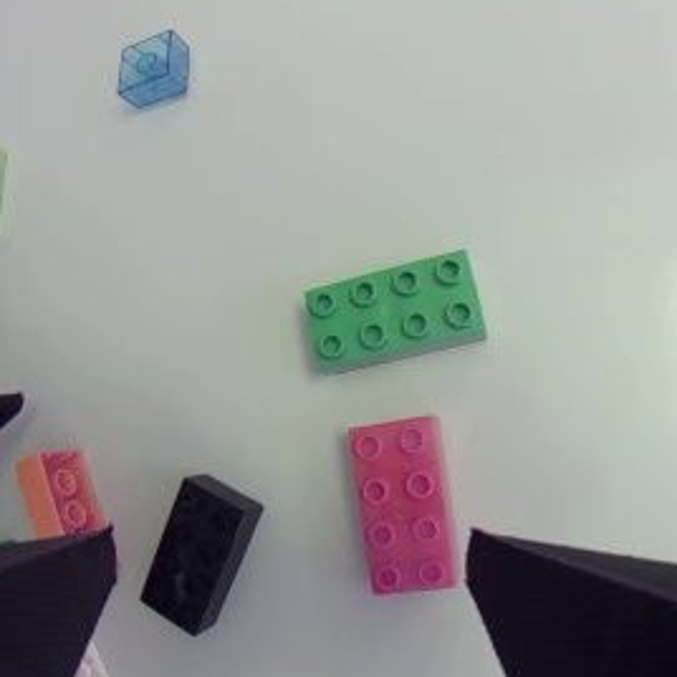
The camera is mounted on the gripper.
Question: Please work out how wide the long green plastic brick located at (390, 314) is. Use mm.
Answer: 32 millimetres.

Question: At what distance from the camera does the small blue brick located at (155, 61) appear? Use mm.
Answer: 246 millimetres.

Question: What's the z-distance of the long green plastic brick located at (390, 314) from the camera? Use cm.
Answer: 20 centimetres.

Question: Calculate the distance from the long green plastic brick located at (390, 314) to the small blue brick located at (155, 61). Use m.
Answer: 0.18 metres.

